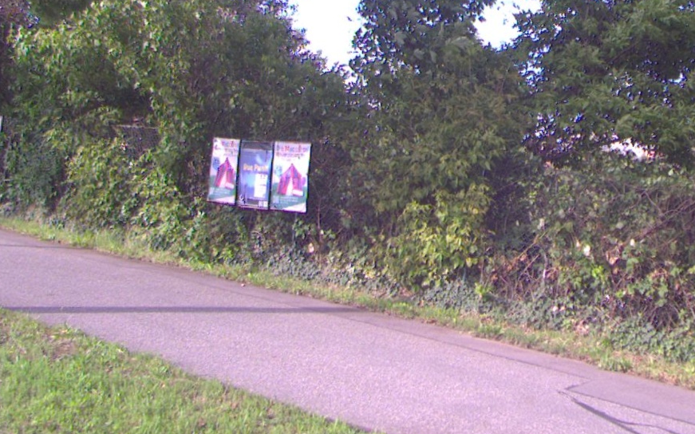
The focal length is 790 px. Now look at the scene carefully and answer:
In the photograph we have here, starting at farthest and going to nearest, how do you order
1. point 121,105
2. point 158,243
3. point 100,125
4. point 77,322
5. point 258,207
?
point 121,105 > point 100,125 > point 158,243 > point 258,207 > point 77,322

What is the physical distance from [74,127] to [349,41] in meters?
5.05

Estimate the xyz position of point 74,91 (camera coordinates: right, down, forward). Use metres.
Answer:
(-4.50, -2.03, 14.36)

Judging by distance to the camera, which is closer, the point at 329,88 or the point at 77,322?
the point at 77,322

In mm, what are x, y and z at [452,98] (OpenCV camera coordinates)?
(1413, -1526, 10516)

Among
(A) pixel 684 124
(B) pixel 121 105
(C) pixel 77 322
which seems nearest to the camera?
(C) pixel 77 322

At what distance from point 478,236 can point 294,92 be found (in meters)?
4.03

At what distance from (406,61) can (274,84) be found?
1986 millimetres

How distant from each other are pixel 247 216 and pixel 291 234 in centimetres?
69

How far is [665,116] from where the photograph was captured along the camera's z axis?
8.75 m

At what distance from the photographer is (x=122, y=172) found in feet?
41.3

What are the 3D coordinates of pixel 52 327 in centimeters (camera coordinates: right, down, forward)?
(-234, 87, 687)

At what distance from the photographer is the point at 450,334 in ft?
26.0

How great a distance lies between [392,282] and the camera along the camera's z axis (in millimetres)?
9395

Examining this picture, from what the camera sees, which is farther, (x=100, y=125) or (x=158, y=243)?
(x=100, y=125)

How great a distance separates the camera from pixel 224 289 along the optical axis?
962 centimetres

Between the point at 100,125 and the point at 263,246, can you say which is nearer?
the point at 263,246

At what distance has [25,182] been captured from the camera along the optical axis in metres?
14.6

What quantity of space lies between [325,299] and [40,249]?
486 cm

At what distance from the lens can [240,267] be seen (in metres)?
10.9

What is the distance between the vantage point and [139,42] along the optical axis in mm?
12854

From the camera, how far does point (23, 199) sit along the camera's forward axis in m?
14.7

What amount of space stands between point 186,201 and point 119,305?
384cm
